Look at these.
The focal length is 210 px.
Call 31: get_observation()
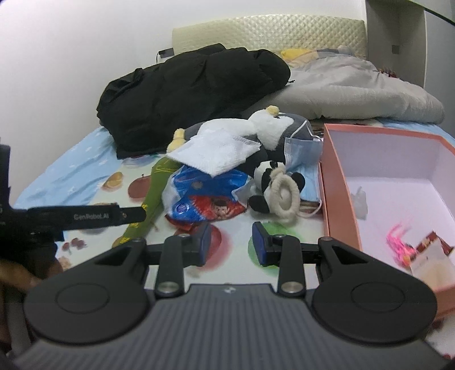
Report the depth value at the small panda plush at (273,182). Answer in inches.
13.1

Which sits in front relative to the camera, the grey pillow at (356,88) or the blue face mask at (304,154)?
blue face mask

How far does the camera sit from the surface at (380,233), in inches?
10.8

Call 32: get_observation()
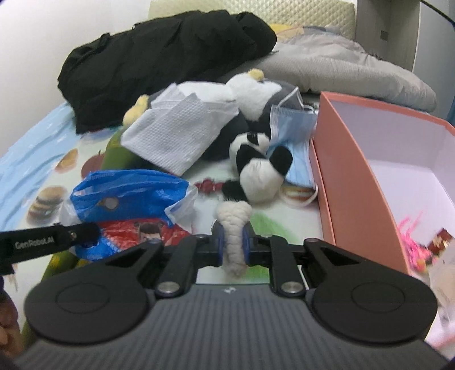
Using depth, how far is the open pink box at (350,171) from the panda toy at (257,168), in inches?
4.5

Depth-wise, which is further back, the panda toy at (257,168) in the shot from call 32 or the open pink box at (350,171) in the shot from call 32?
panda toy

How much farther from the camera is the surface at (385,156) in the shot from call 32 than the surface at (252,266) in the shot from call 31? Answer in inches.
2.0

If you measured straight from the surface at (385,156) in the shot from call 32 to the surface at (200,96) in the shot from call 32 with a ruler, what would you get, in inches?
13.9

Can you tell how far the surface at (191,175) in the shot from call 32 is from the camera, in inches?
12.7

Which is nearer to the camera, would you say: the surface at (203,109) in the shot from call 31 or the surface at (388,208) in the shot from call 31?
surface at (388,208) in the shot from call 31

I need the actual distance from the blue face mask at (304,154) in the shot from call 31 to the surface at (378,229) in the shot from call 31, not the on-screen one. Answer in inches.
8.5

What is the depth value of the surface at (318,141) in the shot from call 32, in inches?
12.2

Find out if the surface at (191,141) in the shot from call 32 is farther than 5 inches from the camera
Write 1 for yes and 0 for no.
1

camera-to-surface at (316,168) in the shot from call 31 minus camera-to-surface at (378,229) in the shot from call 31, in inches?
6.1

